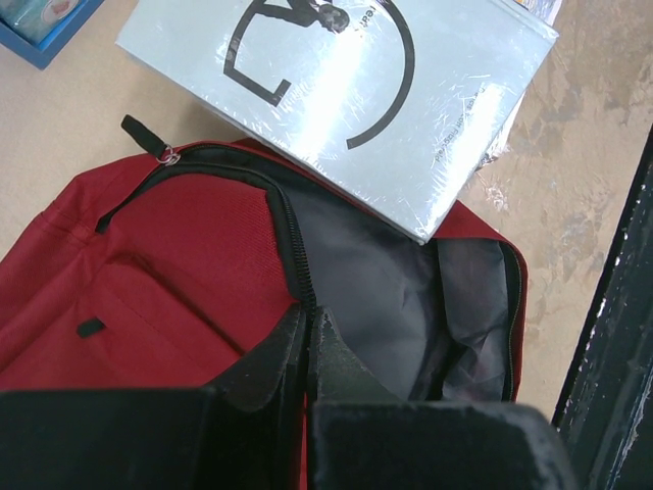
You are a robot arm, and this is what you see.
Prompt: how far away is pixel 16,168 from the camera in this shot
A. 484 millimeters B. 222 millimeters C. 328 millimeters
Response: C

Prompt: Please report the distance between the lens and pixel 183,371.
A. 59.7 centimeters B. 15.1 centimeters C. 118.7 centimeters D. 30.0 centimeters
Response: D

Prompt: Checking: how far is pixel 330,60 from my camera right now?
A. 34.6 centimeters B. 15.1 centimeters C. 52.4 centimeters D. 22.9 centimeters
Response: D

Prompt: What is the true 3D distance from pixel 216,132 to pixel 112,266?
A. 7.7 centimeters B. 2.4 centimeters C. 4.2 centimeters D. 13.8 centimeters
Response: D

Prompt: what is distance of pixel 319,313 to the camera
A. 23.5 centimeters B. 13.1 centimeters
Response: B

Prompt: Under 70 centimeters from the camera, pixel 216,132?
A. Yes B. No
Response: A

